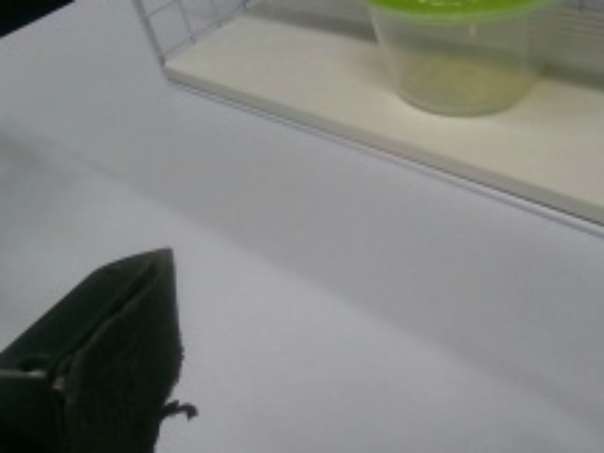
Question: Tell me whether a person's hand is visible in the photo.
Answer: No, there is no person's hand in view.

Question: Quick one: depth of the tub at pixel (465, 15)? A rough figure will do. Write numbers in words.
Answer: twenty-five centimetres

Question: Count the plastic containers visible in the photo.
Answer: There is one plastic container.

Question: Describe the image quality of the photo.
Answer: Slightly blurry and grainy.

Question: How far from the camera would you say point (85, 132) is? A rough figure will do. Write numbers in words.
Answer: thirty-nine centimetres

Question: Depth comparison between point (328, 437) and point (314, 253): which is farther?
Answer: point (314, 253)

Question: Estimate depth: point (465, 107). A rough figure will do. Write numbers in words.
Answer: twenty-nine centimetres

